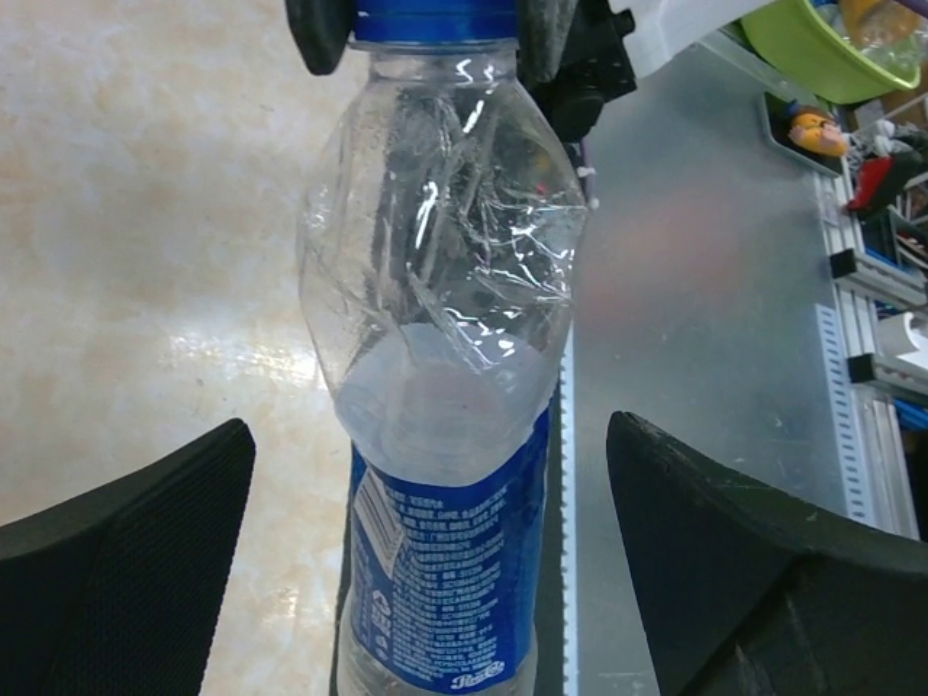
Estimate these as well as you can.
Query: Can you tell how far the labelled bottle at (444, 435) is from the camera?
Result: 0.108 m.
